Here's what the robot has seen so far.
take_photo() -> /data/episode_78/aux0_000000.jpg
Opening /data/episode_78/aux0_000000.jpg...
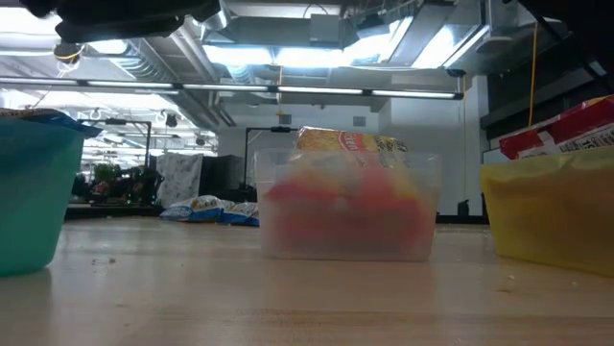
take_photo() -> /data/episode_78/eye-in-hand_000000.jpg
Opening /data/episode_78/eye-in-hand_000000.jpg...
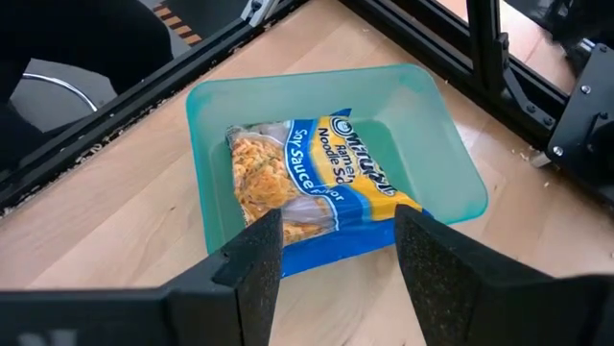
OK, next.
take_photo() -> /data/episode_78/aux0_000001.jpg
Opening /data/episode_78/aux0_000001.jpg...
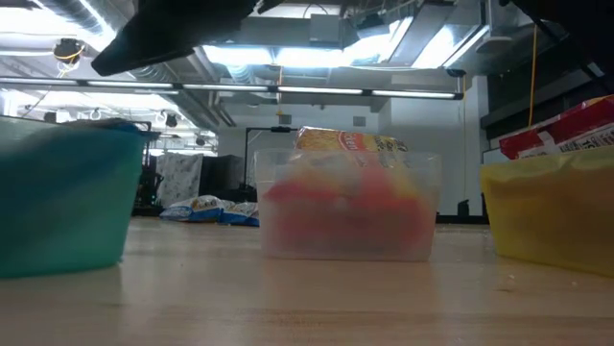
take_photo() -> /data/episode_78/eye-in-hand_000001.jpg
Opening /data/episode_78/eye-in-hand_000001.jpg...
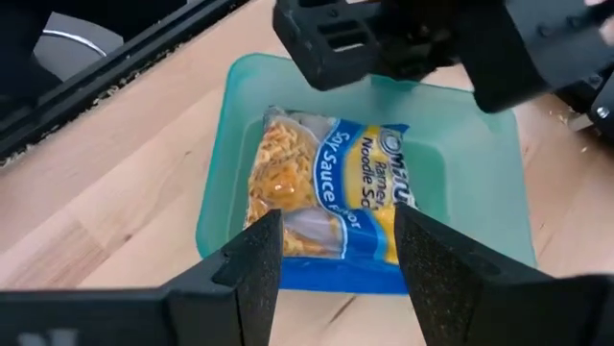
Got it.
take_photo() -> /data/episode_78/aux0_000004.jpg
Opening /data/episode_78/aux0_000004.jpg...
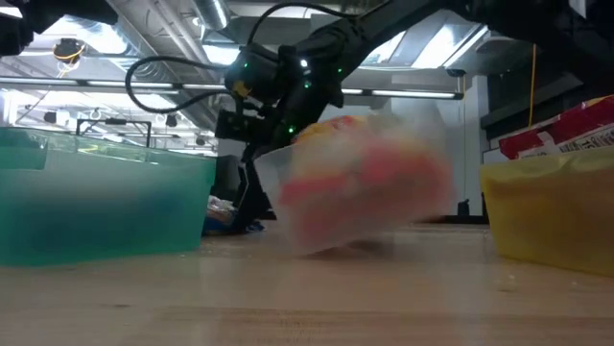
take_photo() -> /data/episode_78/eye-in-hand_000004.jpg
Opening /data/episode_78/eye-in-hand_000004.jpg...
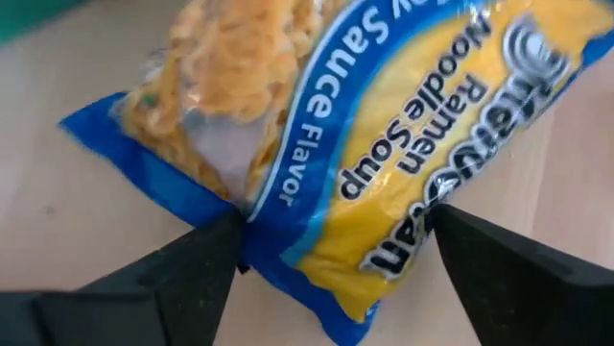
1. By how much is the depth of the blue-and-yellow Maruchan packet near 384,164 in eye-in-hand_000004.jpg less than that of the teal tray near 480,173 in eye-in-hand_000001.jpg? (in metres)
0.179 meters
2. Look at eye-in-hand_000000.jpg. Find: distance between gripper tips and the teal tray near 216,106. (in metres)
approx. 0.187 meters
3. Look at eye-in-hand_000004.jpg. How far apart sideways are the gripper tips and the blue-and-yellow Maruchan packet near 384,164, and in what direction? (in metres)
0.012 meters to the right
